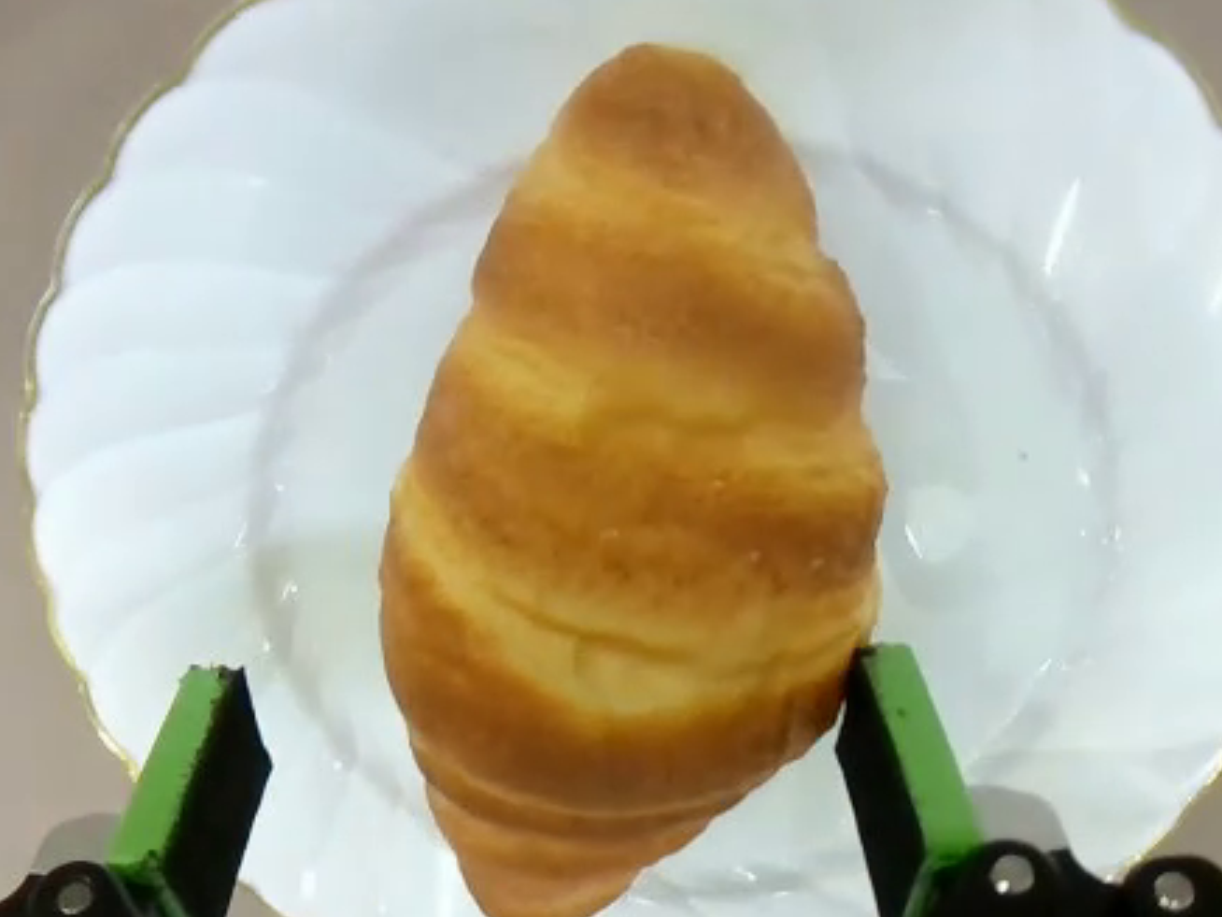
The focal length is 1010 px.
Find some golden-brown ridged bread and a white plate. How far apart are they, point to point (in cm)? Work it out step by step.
Golden-brown ridged bread: pixel (632, 587), depth: about 11.3 cm
White plate: pixel (1100, 388), depth: about 13.2 cm
Gap across the image: about 7.7 cm
Depth gap = 13.2 - 11.3 = 1.9 cm
Straight-line distance = sqrt(gap across the image^2 + depth gap^2) = sqrt(7.7^2 + 1.9^2) = 7.9 cm
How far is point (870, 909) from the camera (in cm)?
18.3
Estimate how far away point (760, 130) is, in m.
0.111
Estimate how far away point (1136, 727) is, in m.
0.157
